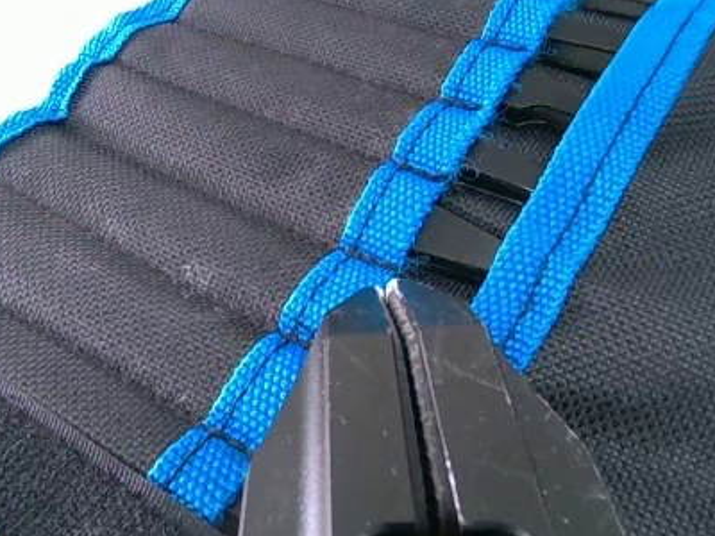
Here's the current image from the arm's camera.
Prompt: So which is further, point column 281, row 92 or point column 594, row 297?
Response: point column 281, row 92

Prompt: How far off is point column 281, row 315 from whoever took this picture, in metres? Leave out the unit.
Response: 0.107

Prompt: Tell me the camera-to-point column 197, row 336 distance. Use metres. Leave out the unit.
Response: 0.107

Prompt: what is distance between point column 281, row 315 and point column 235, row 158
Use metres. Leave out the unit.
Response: 0.036

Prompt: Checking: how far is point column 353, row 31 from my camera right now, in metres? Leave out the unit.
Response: 0.145

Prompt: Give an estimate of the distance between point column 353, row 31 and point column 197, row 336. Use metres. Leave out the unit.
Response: 0.075

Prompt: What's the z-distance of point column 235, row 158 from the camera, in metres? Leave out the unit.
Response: 0.127

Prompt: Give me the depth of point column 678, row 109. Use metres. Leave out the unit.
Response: 0.122

